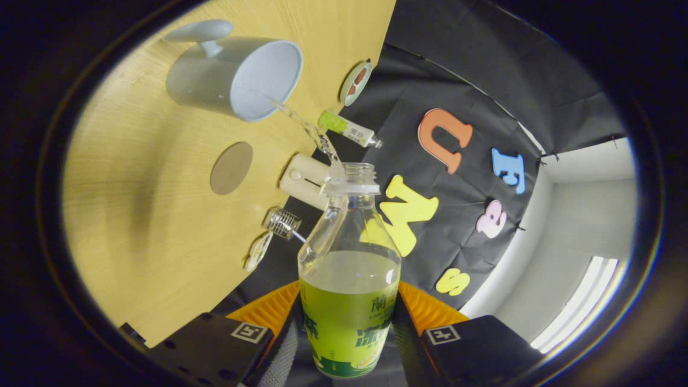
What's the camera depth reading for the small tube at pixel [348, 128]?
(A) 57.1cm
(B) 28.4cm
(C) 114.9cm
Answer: A
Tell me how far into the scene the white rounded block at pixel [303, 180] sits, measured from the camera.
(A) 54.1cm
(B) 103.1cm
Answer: A
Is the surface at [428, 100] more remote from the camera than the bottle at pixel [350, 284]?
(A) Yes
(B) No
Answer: A
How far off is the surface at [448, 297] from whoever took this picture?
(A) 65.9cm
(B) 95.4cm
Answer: B
